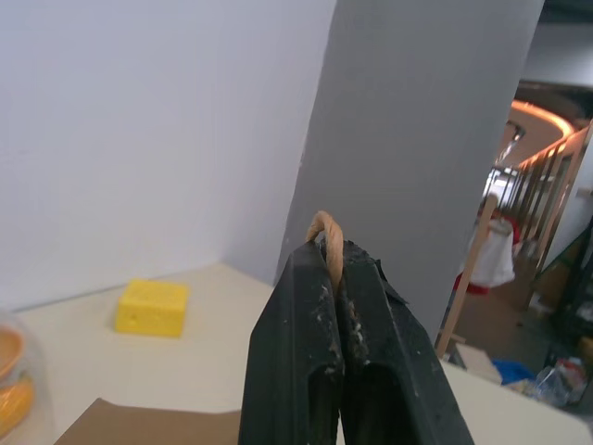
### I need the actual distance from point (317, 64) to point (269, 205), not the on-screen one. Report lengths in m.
In the real scene, point (317, 64) and point (269, 205) are separated by 0.379 m, point to point.

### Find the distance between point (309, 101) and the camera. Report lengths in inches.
The distance between the lens and point (309, 101) is 37.4 in.

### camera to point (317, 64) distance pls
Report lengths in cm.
The distance from the camera to point (317, 64) is 92.7 cm.

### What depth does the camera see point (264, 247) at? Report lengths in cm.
Along the camera's viewing axis, point (264, 247) is 99.1 cm out.

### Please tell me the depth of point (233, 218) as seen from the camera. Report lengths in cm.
Point (233, 218) has a depth from the camera of 85.2 cm.

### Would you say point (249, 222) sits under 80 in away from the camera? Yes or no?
yes

